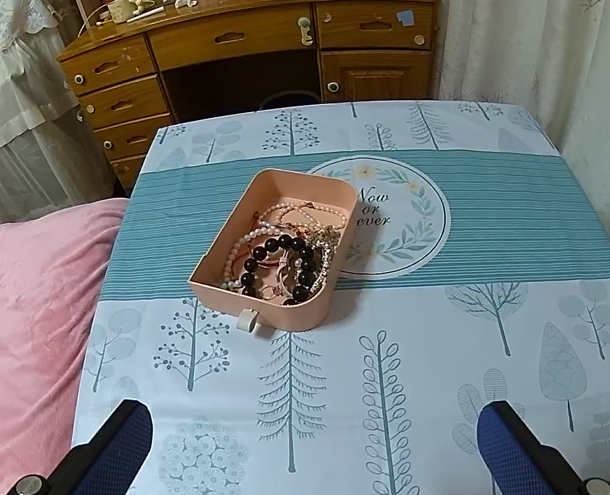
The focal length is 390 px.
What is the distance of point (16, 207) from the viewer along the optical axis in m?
1.32

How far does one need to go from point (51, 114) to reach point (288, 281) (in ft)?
4.10

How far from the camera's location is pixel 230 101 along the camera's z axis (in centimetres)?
150.2

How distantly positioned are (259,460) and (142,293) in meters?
0.24

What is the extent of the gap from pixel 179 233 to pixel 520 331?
415 mm

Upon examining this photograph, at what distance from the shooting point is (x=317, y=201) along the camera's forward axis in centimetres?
47.6

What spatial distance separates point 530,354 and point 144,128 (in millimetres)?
1312

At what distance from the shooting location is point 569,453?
0.851 ft

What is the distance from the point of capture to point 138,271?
44.6 cm

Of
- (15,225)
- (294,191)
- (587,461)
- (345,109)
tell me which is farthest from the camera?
(15,225)

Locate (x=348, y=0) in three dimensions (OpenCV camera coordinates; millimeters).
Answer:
(116, -687, 911)

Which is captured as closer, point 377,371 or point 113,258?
point 377,371

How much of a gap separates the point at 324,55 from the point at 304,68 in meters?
0.18

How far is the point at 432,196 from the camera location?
47.1 cm

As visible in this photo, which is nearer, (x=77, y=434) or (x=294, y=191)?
(x=77, y=434)

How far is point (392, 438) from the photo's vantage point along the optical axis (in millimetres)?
299

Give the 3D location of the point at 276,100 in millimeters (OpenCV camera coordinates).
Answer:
(-115, -596, 1484)

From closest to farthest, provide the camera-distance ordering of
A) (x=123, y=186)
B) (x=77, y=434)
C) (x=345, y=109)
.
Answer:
(x=77, y=434) → (x=345, y=109) → (x=123, y=186)

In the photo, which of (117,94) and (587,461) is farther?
(117,94)

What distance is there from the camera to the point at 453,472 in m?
0.27

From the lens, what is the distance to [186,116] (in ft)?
4.26

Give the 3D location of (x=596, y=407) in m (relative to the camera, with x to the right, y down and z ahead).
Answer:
(0.292, 0.149, 0.281)

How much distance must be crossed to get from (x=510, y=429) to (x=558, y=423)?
293mm
